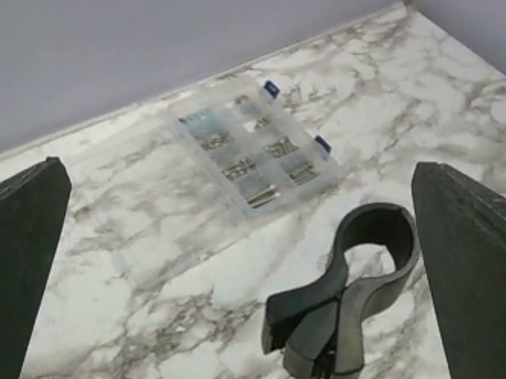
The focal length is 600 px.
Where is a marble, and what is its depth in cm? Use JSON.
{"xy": [145, 355], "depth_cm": 57.7}
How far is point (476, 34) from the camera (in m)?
1.022
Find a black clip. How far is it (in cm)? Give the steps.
Position in the image: (314, 320)
Opposite edges: (293, 376), (381, 202)
Span in pixels = √((381 - 293)² + (376 - 202)²) = 195 px
Physical span ≈ 9.8 cm
Distance = focal length × physical span / span in pixels = 600 × 9.8 / 195 = 30.2 cm
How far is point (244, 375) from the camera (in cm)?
57.2
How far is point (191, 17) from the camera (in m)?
0.791
